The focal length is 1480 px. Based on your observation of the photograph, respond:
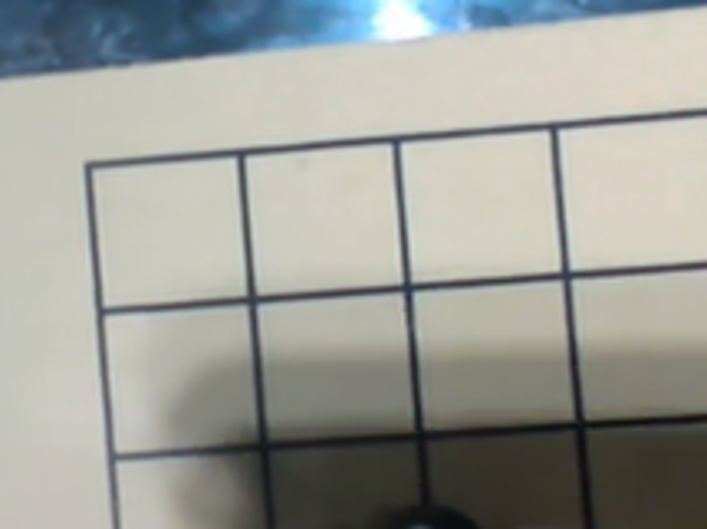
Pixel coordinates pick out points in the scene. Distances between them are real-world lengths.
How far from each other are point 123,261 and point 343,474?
0.05 metres

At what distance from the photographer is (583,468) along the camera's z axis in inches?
8.92

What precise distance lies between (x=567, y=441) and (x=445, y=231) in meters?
0.04

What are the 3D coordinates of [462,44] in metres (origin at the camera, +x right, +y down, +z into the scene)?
(0.016, -0.033, 0.227)

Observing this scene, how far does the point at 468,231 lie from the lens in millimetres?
227

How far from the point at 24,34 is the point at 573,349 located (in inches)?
3.80

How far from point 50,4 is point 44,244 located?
3.7 centimetres

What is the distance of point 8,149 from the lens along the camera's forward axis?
0.742ft

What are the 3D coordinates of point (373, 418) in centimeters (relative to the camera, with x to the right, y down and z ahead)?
(0.3, 2.3, 22.6)

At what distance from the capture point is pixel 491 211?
0.23 meters

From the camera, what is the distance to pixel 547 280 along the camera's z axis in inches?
8.93

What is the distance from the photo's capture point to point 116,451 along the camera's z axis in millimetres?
226

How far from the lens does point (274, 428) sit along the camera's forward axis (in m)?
0.23

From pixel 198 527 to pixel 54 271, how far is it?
45mm

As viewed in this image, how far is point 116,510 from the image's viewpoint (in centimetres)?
22.6

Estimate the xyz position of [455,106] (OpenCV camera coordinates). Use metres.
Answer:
(0.015, -0.024, 0.227)

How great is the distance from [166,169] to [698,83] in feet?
0.27

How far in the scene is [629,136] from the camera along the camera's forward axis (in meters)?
0.23
